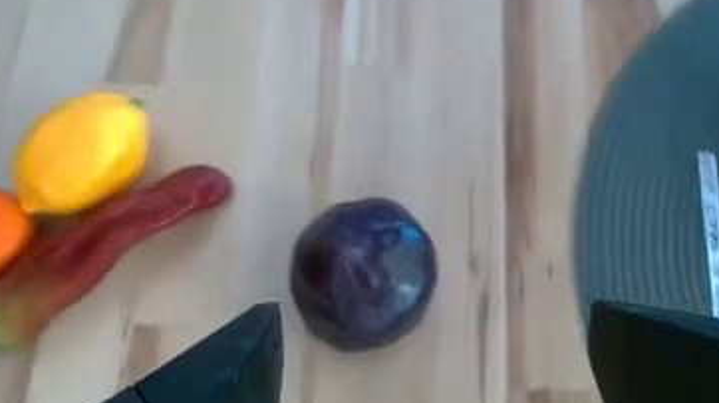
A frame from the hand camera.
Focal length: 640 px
In order to align with the yellow lemon at <86, 143>, should the arm translate left or right? Answer in JSON. Answer: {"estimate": "left"}
My fingers vs the dark purple plum at <364, 257>: how far apart, left to right? (Unit: m) Answer in JSON. Use signs: + is right. Answer: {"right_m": -0.017}
remaining TCP advance to the yellow lemon at <86, 143>? (Unit: m) Answer in JSON. Answer: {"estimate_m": 0.181}
How far does the hand need to go straight ahead to be even with the dark purple plum at <364, 257>? (Unit: m) Answer in JSON. Answer: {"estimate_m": 0.140}
